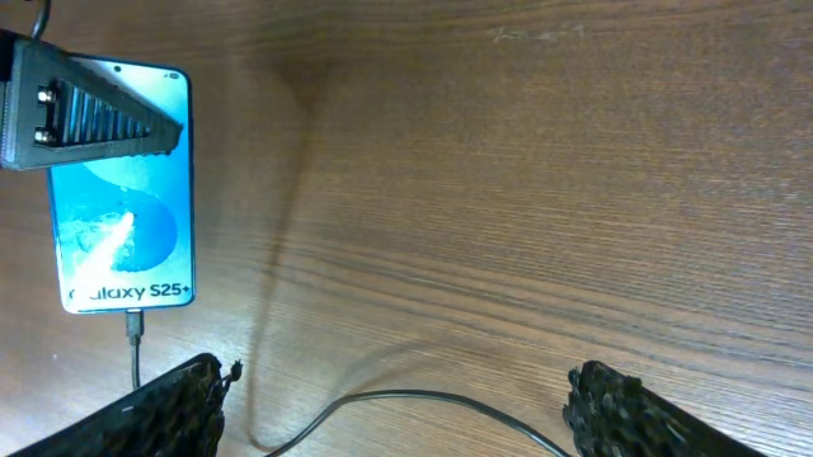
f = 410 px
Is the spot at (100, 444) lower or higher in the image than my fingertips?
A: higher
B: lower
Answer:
B
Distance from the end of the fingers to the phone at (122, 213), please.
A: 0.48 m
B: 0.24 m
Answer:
B
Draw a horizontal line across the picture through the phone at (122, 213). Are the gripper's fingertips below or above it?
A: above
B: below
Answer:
B
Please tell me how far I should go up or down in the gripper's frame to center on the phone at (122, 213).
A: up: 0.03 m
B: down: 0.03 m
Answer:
B
